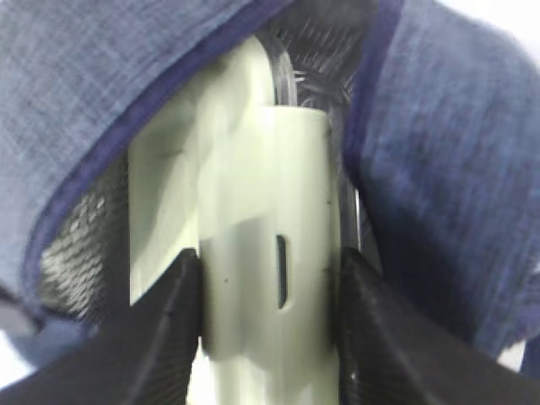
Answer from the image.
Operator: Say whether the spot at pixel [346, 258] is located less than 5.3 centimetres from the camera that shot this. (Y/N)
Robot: N
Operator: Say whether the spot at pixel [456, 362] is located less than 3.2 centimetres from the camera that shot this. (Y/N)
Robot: N
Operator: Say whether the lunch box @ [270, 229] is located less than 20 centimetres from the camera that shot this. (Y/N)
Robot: Y
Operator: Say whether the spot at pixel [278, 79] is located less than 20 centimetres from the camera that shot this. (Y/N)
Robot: Y
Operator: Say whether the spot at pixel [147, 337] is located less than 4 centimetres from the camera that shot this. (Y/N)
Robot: N
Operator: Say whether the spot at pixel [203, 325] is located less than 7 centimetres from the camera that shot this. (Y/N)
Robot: N
